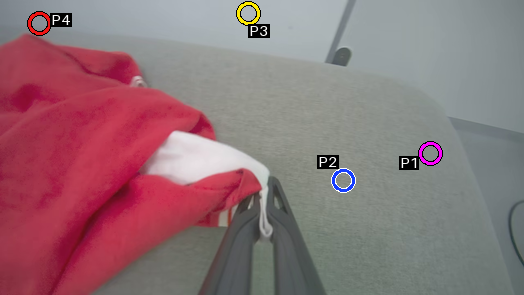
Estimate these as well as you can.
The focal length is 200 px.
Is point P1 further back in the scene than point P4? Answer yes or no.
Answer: No
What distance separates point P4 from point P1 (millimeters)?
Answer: 831 millimetres
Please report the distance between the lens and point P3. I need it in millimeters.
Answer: 416 millimetres
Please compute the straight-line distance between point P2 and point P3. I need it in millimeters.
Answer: 392 millimetres
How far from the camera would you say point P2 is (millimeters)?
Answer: 203 millimetres
